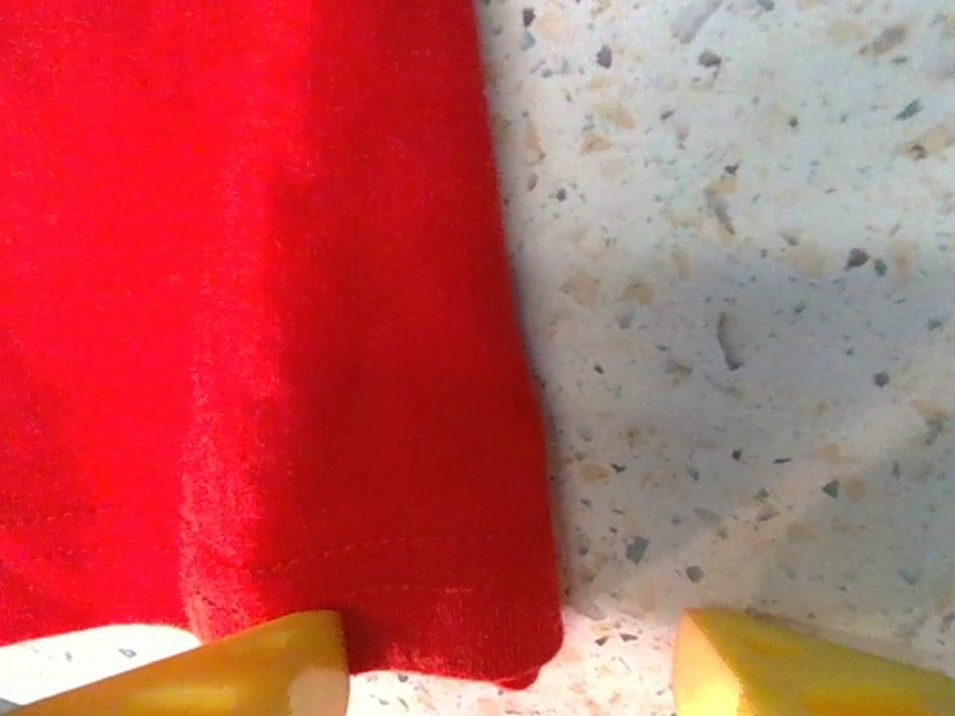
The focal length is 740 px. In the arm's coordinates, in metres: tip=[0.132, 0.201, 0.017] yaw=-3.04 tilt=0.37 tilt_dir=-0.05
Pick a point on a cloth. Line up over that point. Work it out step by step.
Cloth: pixel (213, 389)
Spot straight below the gripper: (510, 648)
Error right in the picture ≈ -0.037 m
Error up in the picture ≈ 0.031 m
Picture right, in the arm's axes = (cos(yaw), sin(yaw)) = (cos(-3.04), sin(-3.04)) = (-0.995, -0.101)
Picture up, in the arm's axes = (-sin(yaw), cos(yaw)) = (0.101, -0.995)
Move = error right · picture right + error up · picture up = -0.037 · (-0.995, -0.101) + 0.031 · (0.101, -0.995) = (0.040, -0.027) m
New position = tip + move = (0.132, 0.201) + (0.040, -0.027) = (0.172, 0.174) m
Distance to move = √(0.040² + (-0.027)²) = 0.048 m
Already lined up (within 0.02 m)? 0.048 ≥ 0.02, so no
